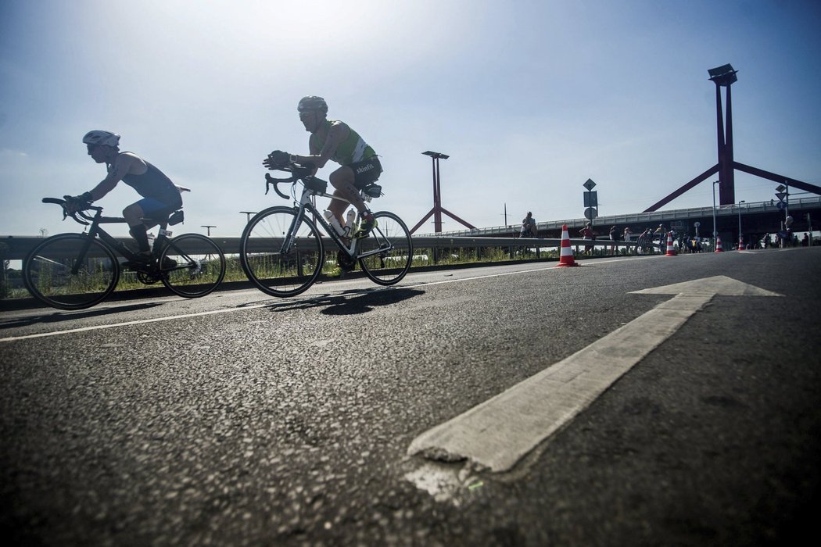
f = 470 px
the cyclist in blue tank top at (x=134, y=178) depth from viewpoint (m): 4.00
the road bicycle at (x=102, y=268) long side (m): 1.67
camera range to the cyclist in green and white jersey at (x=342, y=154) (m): 3.83
